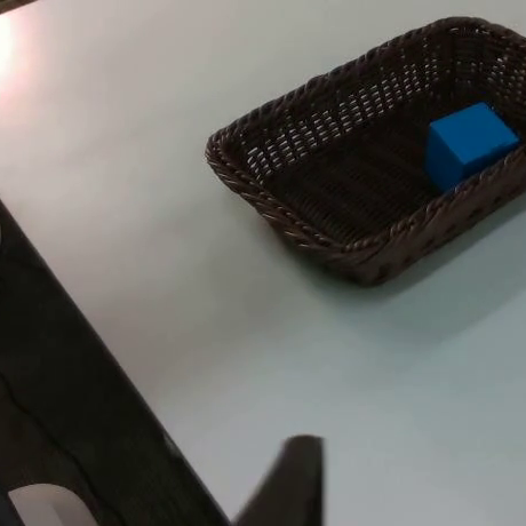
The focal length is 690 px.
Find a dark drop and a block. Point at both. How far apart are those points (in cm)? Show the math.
Dark drop: at (53, 379), depth ≈ 144.9 cm
Block: at (469, 141), depth ≈ 51.8 cm
Difference across the image ≈ 74.3 cm
Depth difference = 144.9 − 51.8 = 93.1 cm
Distance = √(difference across the image² + depth difference²) = √(74.3² + 93.1²) = 119.1 cm
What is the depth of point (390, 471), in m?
0.42
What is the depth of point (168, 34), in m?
0.77
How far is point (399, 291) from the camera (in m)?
0.51
